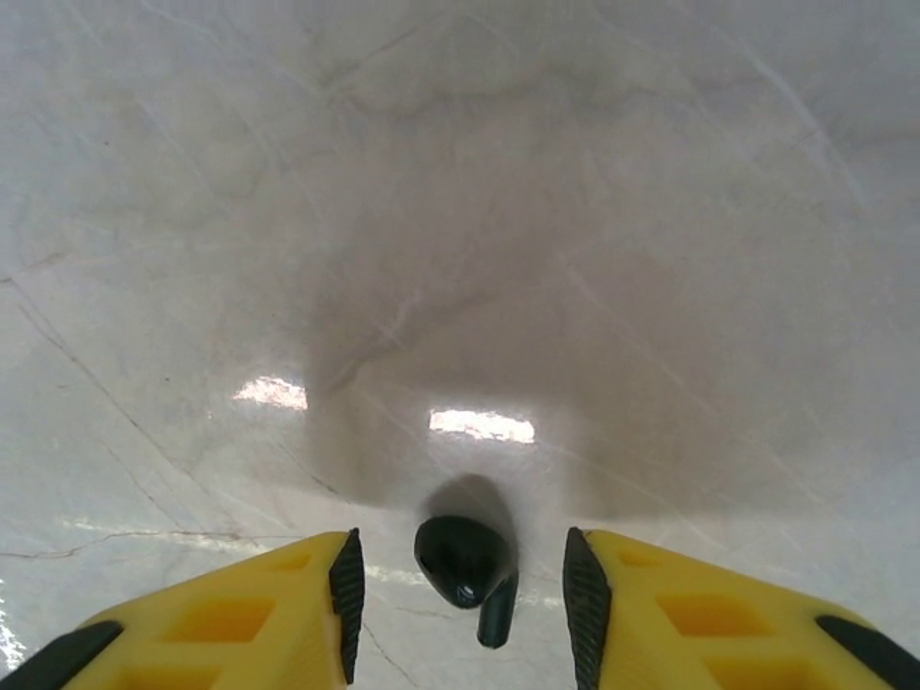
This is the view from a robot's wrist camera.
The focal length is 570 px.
Camera-to-black earbud seen at x=463, y=558 range, in cm? Number only.
Answer:
9.4
